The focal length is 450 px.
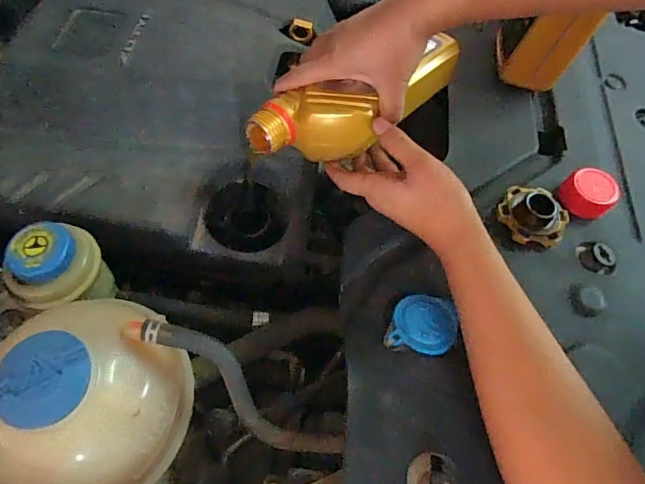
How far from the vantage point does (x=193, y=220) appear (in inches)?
19.64

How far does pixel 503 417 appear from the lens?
1.087 ft

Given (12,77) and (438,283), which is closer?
(438,283)

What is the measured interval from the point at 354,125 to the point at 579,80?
32.8 centimetres

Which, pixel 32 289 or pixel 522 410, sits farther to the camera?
pixel 32 289

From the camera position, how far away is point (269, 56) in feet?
1.883

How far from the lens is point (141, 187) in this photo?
49.2cm

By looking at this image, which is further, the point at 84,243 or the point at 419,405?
the point at 84,243

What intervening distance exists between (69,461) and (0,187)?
316mm

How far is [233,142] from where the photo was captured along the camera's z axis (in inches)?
20.63

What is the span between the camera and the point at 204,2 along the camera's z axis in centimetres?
61.4

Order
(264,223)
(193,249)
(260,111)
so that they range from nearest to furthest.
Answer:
(260,111) < (193,249) < (264,223)

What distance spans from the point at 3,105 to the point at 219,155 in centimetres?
26.9

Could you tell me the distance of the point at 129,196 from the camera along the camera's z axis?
1.595ft

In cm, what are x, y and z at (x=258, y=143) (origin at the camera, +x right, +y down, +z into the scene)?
(-6.4, -9.8, 43.9)

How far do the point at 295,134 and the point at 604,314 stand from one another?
1.048 ft

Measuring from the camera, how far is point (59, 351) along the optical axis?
29.8 cm

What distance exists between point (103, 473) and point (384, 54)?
1.285 feet

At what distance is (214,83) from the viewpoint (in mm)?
533

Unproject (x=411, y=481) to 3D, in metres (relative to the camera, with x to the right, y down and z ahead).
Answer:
(0.059, 0.161, 0.327)

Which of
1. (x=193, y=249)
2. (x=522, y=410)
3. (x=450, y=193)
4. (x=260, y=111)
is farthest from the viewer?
(x=193, y=249)

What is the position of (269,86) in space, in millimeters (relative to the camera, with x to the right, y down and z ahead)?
(-67, -196, 552)

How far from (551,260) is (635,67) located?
37.5cm
